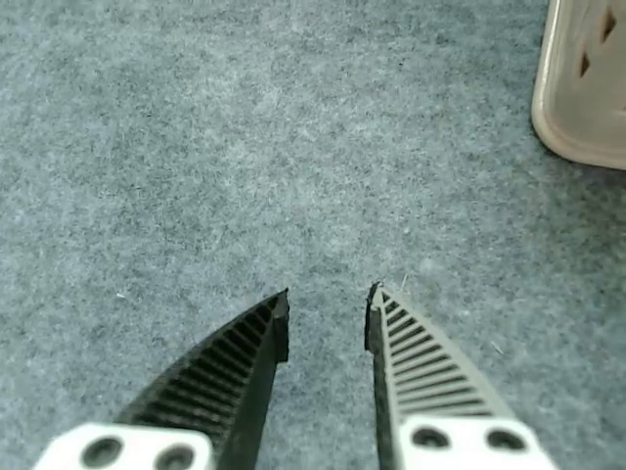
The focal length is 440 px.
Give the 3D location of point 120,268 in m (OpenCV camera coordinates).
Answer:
(-0.070, 0.012, 0.161)

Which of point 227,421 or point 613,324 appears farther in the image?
point 613,324

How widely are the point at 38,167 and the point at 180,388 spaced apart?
137 mm

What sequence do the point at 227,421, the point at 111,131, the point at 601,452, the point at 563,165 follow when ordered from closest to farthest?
1. the point at 227,421
2. the point at 601,452
3. the point at 563,165
4. the point at 111,131

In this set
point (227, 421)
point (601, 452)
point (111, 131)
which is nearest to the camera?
point (227, 421)

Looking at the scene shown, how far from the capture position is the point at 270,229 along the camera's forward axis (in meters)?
0.154

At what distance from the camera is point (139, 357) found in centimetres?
15.1

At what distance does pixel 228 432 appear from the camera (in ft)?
0.262

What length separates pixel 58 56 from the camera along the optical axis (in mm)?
192

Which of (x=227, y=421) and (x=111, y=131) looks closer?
(x=227, y=421)

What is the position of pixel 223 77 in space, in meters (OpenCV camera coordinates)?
(-0.035, -0.062, 0.174)

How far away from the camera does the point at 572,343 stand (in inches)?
5.08

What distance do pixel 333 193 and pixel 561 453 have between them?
0.336 feet

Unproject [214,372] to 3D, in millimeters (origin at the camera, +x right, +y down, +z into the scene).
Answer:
(-21, 29, 94)

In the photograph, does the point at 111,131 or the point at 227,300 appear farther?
the point at 111,131

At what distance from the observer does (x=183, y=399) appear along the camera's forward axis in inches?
3.37

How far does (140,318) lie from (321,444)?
0.074m

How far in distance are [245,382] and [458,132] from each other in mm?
109

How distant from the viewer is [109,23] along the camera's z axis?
192 mm

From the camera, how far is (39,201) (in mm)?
175

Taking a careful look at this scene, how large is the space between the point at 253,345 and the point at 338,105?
96mm

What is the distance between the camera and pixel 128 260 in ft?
0.528

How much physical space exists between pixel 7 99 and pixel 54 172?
0.154 feet
